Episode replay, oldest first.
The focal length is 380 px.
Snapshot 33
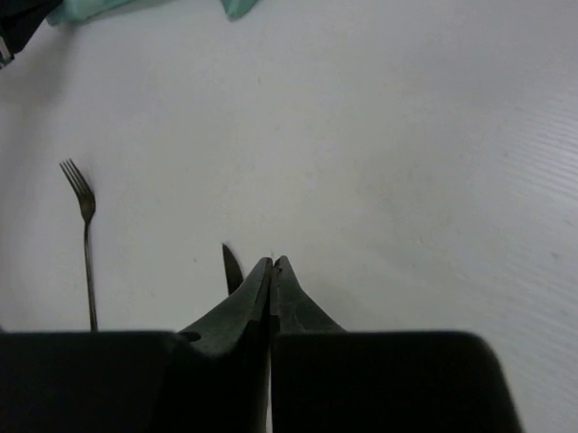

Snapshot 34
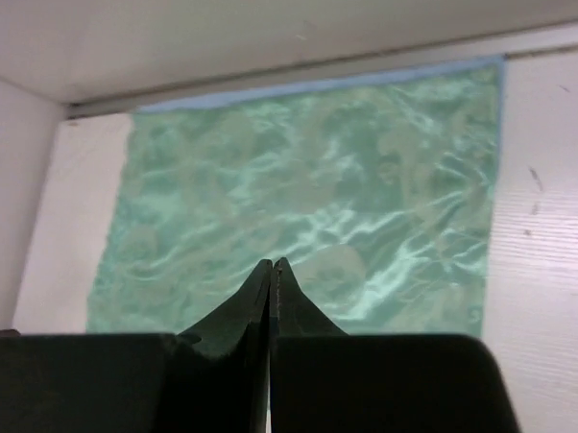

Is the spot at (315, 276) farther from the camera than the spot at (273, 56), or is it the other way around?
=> The spot at (273, 56)
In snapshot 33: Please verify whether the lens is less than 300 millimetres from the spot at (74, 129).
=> No
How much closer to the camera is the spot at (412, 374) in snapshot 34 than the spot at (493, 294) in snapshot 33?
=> 163 millimetres
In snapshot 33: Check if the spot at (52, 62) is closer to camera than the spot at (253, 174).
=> No
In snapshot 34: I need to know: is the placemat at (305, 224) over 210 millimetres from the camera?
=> Yes
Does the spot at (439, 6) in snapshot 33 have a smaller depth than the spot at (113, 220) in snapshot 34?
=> Yes
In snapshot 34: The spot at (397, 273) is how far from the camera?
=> 372 millimetres
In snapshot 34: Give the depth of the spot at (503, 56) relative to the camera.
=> 362 millimetres
